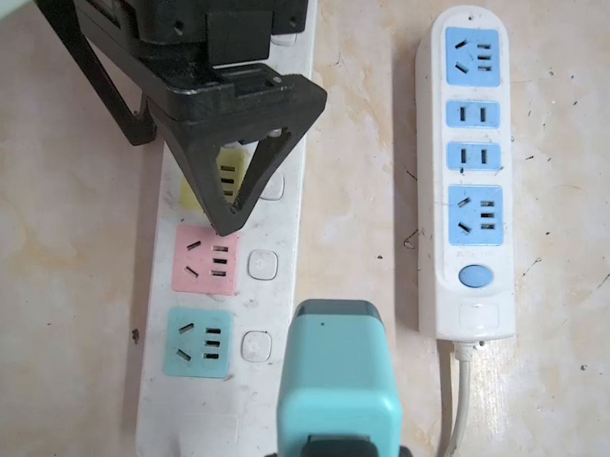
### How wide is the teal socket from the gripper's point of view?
I'd say 33 mm.

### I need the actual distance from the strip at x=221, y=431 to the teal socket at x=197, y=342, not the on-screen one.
My estimate is 47 mm.

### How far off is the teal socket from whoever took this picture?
194 mm from the camera.

